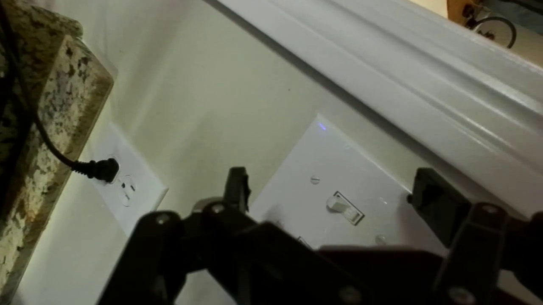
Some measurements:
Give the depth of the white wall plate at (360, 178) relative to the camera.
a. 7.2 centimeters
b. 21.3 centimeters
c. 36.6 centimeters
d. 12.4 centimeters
b. 21.3 centimeters
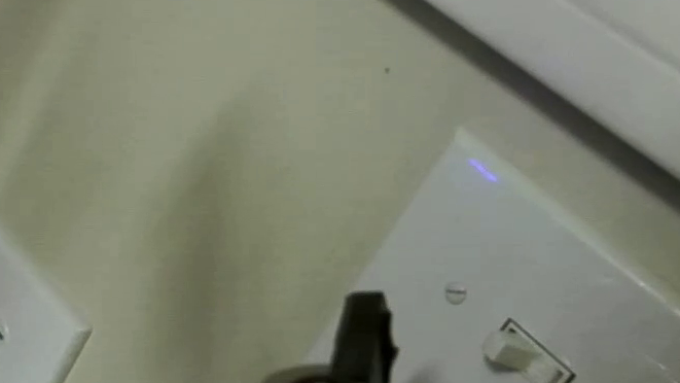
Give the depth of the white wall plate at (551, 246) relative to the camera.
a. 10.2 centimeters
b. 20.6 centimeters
b. 20.6 centimeters
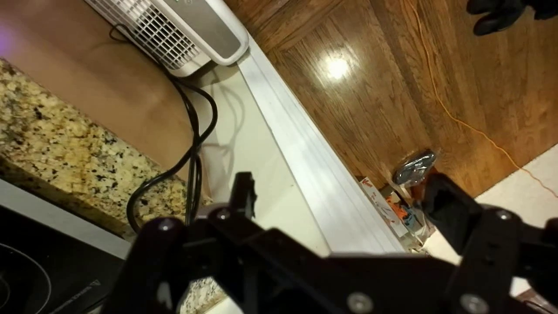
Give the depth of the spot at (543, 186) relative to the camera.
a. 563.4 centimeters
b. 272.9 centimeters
b. 272.9 centimeters
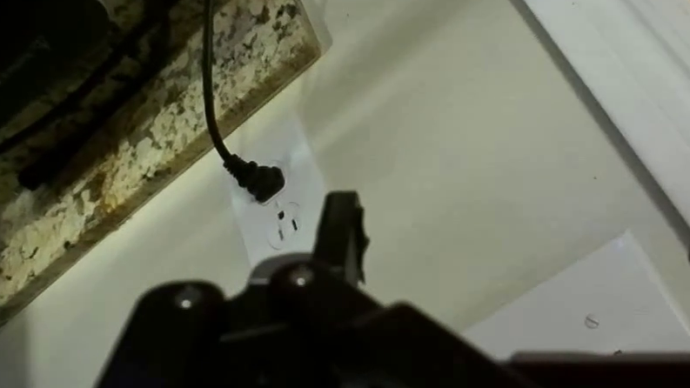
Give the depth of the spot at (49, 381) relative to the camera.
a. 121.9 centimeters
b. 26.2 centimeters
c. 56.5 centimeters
c. 56.5 centimeters
